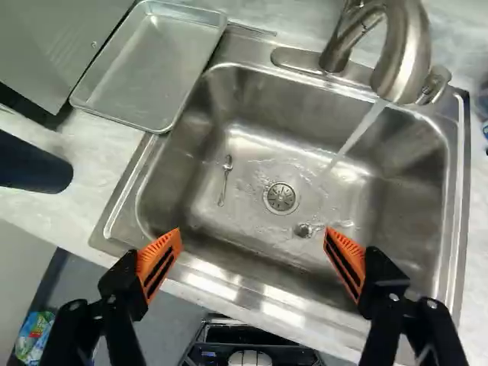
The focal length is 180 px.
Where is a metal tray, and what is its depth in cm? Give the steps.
Pixel: (138, 84)
Edge pixels: (110, 40), (193, 84)
Span in pixels = sqrt((193 - 110)^2 + (84 - 40)^2) = 94 px
Physical span ≈ 21.4 cm
Depth = focal length * physical span / span in pixels = 180 * 21.4 / 94 = 41.0 cm
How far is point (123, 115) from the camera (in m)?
0.367
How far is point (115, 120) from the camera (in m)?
0.347
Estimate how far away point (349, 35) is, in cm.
28.6
